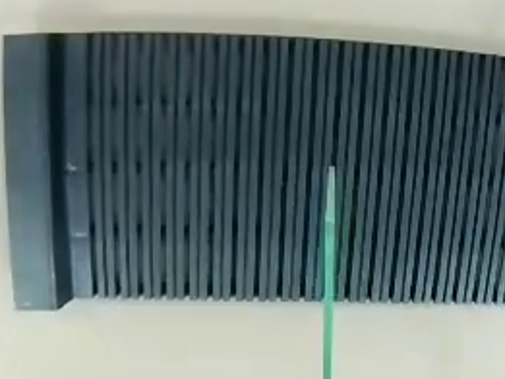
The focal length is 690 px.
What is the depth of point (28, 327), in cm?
48.3
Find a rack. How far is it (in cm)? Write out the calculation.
Pixel: (196, 174)
Opposite edges: (353, 301), (356, 40)
Span in pixels = √((356 − 353)² + (301 − 40)²) = 261 px
Real span ≈ 17.9 cm
Depth = focal length × real span ÷ span in pixels = 690 × 17.9 ÷ 261 = 47.3 cm
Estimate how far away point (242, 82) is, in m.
0.424
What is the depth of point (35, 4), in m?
0.408
